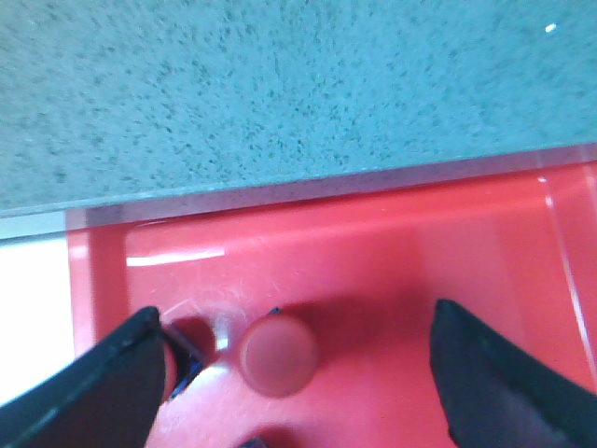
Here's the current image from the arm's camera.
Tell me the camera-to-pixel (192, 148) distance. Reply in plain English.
It's about 212 mm away.
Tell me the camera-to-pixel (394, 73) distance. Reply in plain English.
It's about 224 mm away.
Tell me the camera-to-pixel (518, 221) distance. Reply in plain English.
It's about 307 mm away.
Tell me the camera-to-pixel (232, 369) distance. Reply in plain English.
It's about 278 mm away.
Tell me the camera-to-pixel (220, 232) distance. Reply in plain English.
It's about 297 mm away.
